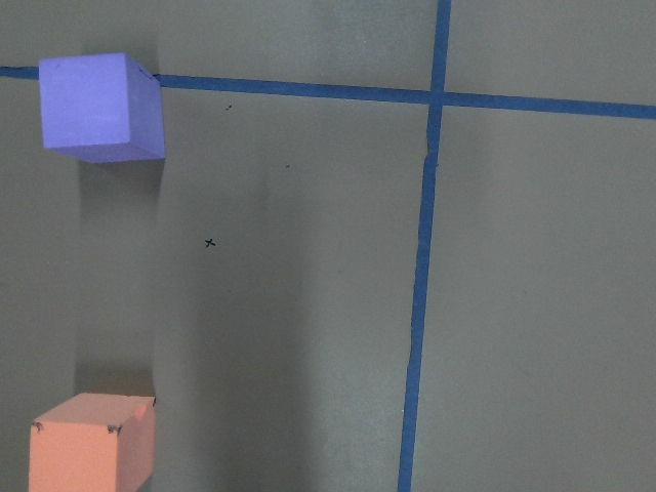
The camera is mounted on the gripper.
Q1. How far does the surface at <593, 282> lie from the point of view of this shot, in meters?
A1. 0.359 m

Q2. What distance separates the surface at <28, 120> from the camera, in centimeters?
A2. 37.6 cm

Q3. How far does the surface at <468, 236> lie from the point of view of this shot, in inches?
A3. 14.3 in

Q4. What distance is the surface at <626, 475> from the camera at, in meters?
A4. 0.359 m

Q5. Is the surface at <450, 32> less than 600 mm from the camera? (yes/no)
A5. yes

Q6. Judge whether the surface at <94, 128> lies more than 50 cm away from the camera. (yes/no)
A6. no

